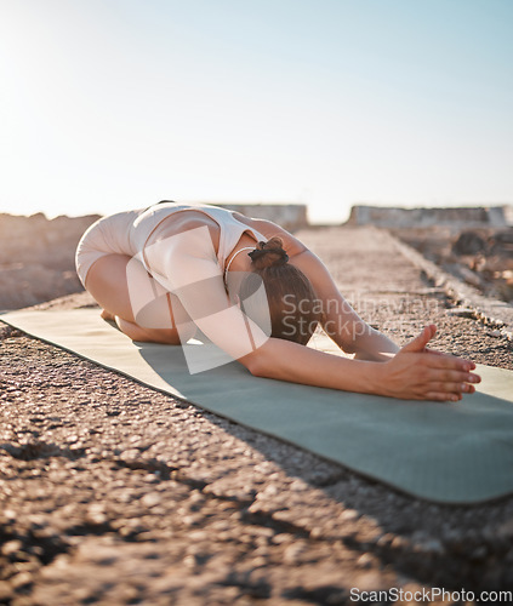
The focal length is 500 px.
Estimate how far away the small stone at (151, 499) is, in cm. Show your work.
Endpoints: (141, 499), (161, 499)
True size ≈ 3.3 cm
Size in the image = 161 - 141 = 20 px
Distance from the camera = focal length × true size / size in the image = 500 × 3.3 / 20 = 82.5 cm
